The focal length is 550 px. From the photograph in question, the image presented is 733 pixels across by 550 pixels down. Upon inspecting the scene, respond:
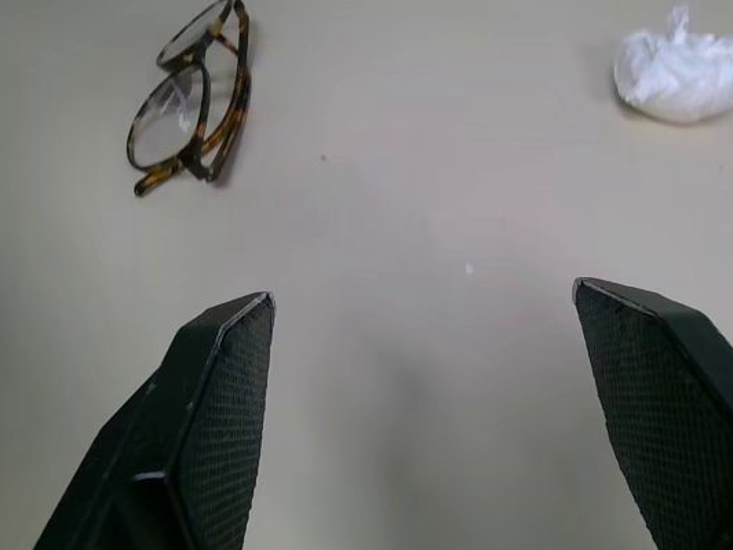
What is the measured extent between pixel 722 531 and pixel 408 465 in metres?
0.08

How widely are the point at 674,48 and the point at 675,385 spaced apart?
0.23 meters

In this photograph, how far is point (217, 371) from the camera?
0.07m

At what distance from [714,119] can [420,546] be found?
0.24 meters

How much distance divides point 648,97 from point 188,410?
246mm

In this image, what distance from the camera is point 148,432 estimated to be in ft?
0.20

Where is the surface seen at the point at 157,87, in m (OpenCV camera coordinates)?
(-0.097, -0.087, 0.252)

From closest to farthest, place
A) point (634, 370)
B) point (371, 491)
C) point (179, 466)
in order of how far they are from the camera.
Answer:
1. point (179, 466)
2. point (634, 370)
3. point (371, 491)

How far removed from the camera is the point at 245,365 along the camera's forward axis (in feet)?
0.27

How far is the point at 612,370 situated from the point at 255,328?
0.06m

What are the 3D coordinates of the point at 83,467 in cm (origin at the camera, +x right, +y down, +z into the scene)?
(-3.1, 2.1, 5.9)

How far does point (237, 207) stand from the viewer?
0.21 m

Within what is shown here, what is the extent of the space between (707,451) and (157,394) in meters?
0.07

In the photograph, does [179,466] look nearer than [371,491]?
Yes

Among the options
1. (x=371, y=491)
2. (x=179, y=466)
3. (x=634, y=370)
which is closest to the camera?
(x=179, y=466)

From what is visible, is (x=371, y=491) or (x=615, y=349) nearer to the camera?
(x=615, y=349)

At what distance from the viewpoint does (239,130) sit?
0.23m

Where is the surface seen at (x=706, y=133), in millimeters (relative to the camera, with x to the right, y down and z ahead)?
(155, -65, 245)

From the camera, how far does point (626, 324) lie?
81 millimetres

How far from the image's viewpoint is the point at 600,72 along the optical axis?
0.900 ft

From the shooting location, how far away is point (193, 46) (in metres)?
0.26

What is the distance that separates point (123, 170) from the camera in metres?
0.22
